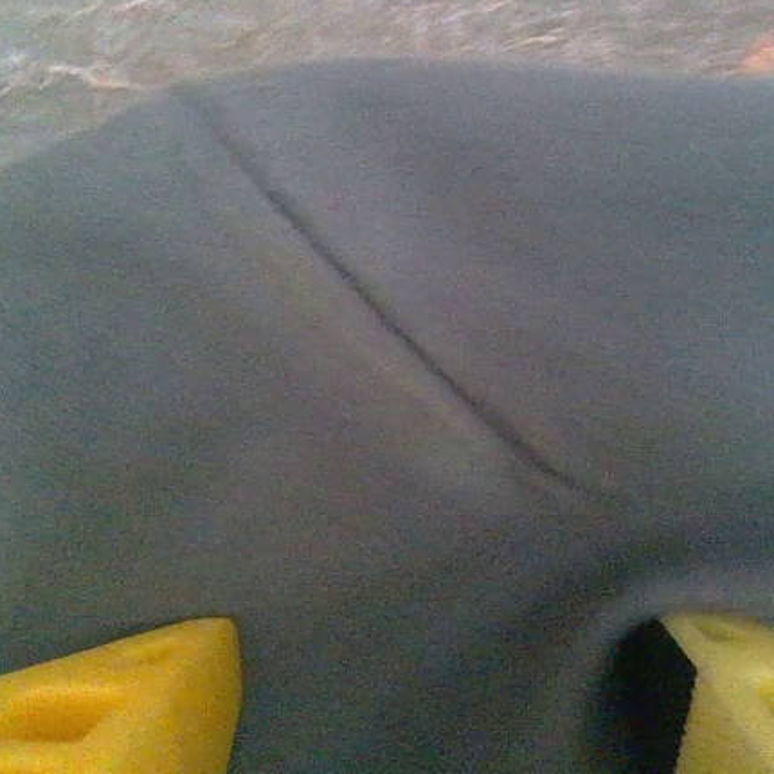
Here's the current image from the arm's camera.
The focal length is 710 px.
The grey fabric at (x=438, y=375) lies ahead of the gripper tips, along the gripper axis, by 44 millimeters.
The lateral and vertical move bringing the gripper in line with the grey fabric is 1 millimeter right and 17 millimeters up.
